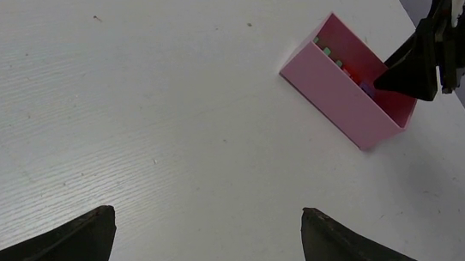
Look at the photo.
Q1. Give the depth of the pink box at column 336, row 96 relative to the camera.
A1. 44.1 cm

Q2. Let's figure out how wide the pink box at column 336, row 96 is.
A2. 10.3 cm

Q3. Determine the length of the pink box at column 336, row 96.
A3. 16.9 cm

